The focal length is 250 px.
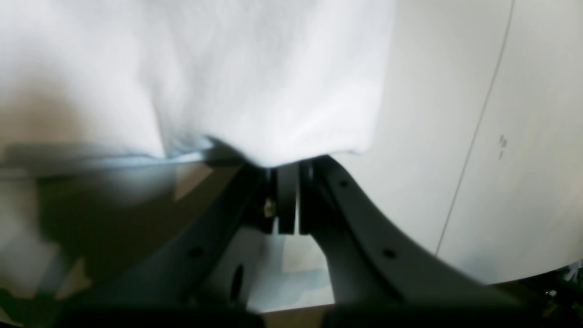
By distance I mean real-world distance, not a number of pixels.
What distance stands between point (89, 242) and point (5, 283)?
0.031 m

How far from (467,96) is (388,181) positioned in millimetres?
78

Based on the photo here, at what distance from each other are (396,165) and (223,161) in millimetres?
103

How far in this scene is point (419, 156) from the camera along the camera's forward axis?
156mm

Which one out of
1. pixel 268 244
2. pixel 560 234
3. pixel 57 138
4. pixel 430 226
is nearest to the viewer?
pixel 57 138

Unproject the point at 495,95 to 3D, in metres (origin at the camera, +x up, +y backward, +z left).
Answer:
(0.048, -0.171, -0.140)

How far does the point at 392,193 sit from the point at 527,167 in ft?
0.491

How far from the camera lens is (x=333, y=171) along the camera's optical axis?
0.089 metres

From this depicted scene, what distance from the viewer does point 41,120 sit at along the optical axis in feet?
0.254

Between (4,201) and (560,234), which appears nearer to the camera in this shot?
(4,201)

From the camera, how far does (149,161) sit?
94 mm

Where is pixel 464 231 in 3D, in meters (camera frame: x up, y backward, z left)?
(-0.053, -0.196, -0.136)

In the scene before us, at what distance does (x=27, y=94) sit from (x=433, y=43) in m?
0.179

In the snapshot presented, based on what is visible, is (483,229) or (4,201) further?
(483,229)

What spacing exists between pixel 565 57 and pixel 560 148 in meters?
0.083

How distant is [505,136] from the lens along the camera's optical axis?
18.6 cm

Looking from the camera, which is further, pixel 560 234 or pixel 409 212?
pixel 560 234

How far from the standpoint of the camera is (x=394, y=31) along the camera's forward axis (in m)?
0.127

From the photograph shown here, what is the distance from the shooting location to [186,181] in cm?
10.4

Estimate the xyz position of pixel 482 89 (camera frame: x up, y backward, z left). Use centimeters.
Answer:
(5.0, -16.4, -12.6)

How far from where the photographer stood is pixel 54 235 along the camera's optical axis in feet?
0.303

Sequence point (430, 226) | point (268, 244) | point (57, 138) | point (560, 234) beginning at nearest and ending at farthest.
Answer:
point (57, 138) → point (268, 244) → point (430, 226) → point (560, 234)

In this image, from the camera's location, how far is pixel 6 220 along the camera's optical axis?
0.086 metres
